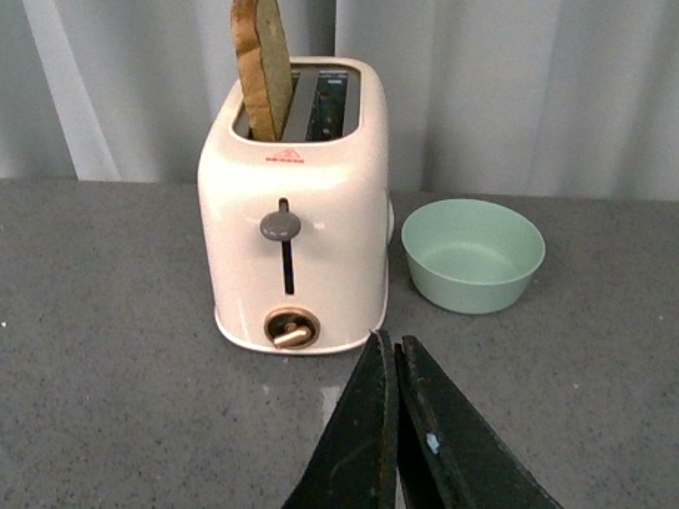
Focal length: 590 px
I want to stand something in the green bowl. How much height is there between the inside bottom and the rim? 4.5 centimetres
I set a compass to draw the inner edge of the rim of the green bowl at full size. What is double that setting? 11.9 centimetres
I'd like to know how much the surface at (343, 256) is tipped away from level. 89°
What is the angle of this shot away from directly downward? 55°
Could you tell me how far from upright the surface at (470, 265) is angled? 83°
